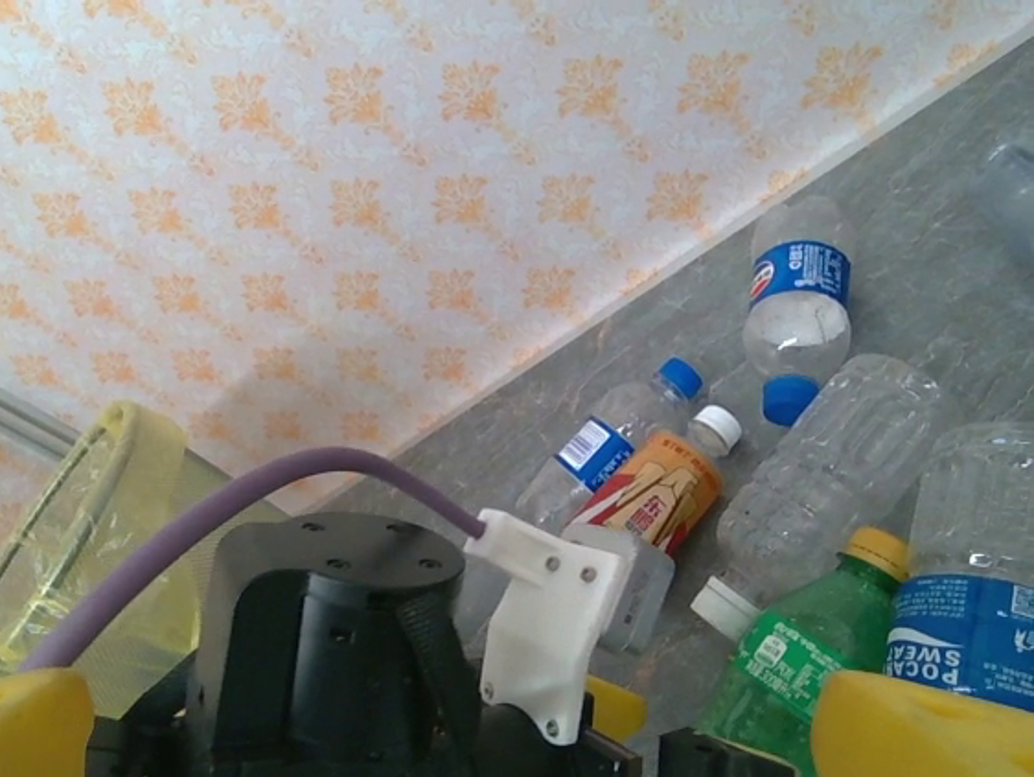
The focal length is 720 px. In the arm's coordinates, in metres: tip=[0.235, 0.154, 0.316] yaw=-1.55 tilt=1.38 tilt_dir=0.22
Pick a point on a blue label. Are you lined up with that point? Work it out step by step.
Blue label: at (803, 266)
Spot straight below the gripper: below the image
Gap right in the image ≈ 0.057 m
Gap up in the image ≈ 0.352 m
Image right, in the arm's axes = (cos(yaw), sin(yaw)) = (cos(-1.55), sin(-1.55)) = (0.021, -1.000)
Image up, in the arm's axes = (-sin(yaw), cos(yaw)) = (1.000, 0.021)
Move = gap right · image right + gap up · image up = 0.057 · (0.021, -1.000) + 0.352 · (1.000, 0.021) = (0.353, -0.050) m
New position = tip + move = (0.235, 0.154) + (0.353, -0.050) = (0.588, 0.104) m
Distance to move = √(0.353² + (-0.050)²) = 0.357 m
Lined up (within 0.02 m)? 0.357 ≥ 0.02, so no
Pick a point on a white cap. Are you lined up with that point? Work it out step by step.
White cap: at (716, 418)
Spot straight below the gripper: below the image
Gap right in the image ≈ -0.035 m
Gap up in the image ≈ 0.305 m
Image right, in the arm's axes = (cos(yaw), sin(yaw)) = (cos(-1.55), sin(-1.55)) = (0.021, -1.000)
Image up, in the arm's axes = (-sin(yaw), cos(yaw)) = (1.000, 0.021)
Move = gap right · image right + gap up · image up = -0.035 · (0.021, -1.000) + 0.305 · (1.000, 0.021) = (0.304, 0.041) m
New position = tip + move = (0.235, 0.154) + (0.304, 0.041) = (0.539, 0.195) m
Distance to move = √(0.304² + 0.041²) = 0.307 m
Lined up (within 0.02 m)? 0.307 ≥ 0.02, so no
